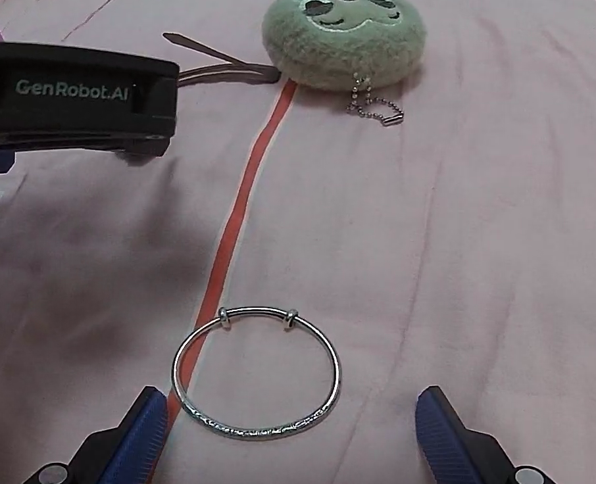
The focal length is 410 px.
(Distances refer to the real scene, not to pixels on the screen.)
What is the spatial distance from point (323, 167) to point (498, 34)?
0.16 meters

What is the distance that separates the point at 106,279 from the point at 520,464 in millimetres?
159

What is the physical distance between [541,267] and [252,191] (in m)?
0.11

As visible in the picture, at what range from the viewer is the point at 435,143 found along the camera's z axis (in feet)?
0.53

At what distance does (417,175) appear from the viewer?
15.3 cm

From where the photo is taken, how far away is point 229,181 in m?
0.16

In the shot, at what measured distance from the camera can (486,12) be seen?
0.23 m

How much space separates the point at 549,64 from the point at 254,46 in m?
0.17

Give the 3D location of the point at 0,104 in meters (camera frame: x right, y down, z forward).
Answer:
(-0.062, -0.032, 0.065)

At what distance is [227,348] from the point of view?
126 millimetres

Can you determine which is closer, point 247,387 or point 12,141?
point 12,141

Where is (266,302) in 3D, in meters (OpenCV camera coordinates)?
(-0.011, 0.020, 0.133)

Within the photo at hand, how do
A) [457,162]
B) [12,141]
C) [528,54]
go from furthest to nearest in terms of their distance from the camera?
[528,54] → [457,162] → [12,141]

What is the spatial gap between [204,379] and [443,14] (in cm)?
25.7

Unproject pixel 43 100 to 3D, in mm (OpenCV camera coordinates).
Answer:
(-55, -33, 72)

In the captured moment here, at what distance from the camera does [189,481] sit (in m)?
0.10

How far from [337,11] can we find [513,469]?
17.9 centimetres

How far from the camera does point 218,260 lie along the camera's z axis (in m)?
0.14

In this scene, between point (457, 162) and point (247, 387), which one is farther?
point (457, 162)

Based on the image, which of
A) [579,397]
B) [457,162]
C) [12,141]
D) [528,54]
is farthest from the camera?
[528,54]

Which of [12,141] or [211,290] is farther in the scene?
[211,290]

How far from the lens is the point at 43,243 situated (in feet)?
0.53

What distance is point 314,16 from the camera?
158mm
